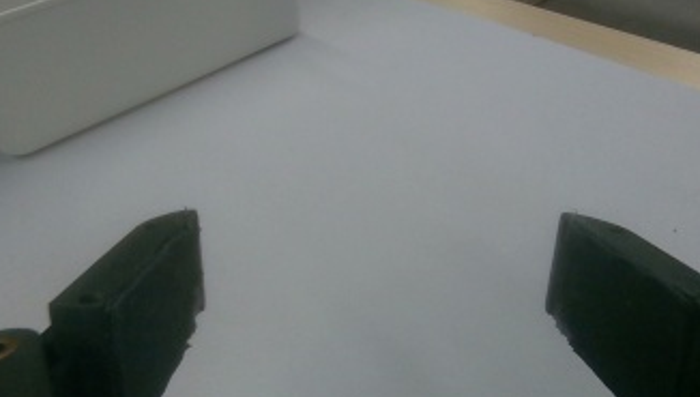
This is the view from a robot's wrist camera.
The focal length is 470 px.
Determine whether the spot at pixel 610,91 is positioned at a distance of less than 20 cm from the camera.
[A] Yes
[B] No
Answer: [B]
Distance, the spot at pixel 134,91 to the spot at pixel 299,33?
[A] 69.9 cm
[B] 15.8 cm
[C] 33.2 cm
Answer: [B]
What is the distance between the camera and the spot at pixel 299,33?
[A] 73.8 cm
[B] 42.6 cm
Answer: [B]
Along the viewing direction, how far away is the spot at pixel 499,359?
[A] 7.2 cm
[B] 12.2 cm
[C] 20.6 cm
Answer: [C]
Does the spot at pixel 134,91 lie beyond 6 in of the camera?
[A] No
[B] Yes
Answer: [B]
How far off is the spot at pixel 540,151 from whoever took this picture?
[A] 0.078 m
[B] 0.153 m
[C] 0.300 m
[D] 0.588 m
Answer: [C]
